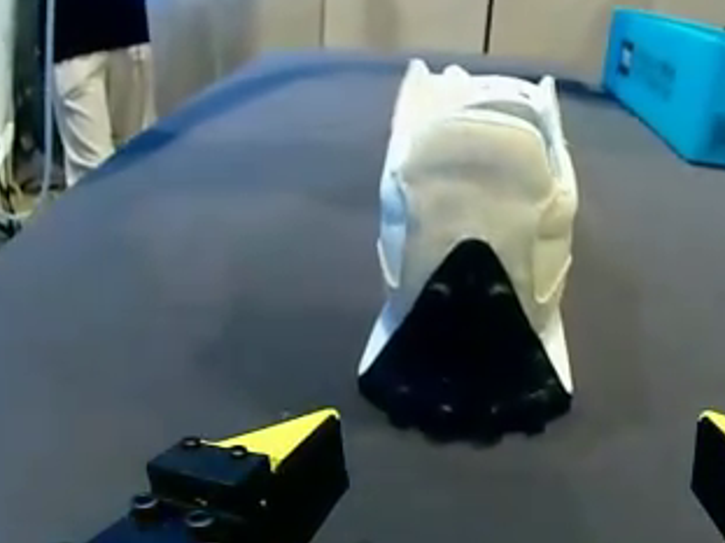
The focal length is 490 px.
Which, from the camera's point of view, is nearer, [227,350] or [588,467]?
[588,467]

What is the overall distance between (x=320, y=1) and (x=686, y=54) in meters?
1.812

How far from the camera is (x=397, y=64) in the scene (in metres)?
0.817

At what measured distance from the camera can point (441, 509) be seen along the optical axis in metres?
0.165

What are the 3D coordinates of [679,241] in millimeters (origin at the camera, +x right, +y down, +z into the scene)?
(226, -21, 300)

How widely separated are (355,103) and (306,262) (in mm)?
362

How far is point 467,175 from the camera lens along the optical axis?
0.150 m

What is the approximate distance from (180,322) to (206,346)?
2.8 cm

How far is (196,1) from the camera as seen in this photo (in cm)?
184.0

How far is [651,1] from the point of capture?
1.476 m

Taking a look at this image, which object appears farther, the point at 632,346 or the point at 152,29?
the point at 152,29

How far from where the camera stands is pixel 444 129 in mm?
151

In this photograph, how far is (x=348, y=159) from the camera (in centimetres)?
44.1

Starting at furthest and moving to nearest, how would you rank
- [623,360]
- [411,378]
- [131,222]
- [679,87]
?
[679,87]
[131,222]
[623,360]
[411,378]

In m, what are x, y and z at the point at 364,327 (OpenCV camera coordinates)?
(0.001, 0.029, 0.254)

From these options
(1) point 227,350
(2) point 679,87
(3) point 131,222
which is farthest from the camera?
(2) point 679,87

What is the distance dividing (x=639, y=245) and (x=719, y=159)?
0.244 metres

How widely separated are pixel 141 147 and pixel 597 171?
0.487 meters

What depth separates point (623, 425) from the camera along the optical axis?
0.183 m

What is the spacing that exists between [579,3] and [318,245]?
174.2 cm

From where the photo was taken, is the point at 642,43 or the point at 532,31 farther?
the point at 532,31

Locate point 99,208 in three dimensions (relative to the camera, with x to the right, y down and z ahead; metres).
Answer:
(-0.241, -0.049, 0.392)

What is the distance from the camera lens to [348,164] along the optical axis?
43.4 cm
